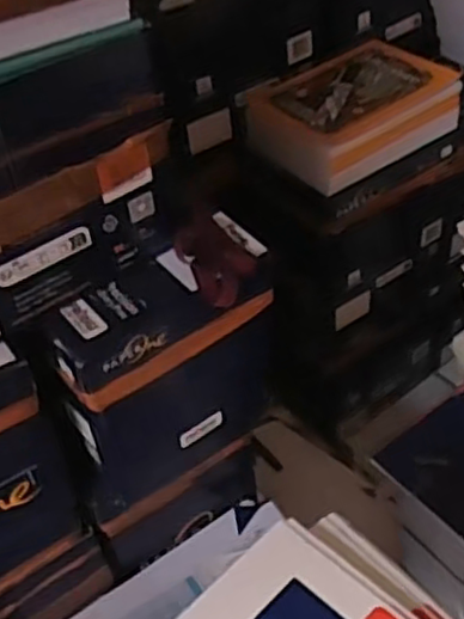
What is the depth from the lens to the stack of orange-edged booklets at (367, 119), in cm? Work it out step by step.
Edges: (259, 155), (459, 71)
True span across the view ≈ 36.2 cm
Span in the image = √((459 − 259)² + (155 − 71)²) = 217 px
Focal length ≈ 790 px
Distance from the camera = focal length × true span ÷ span in the image = 790 × 36.2 ÷ 217 = 131.8 cm
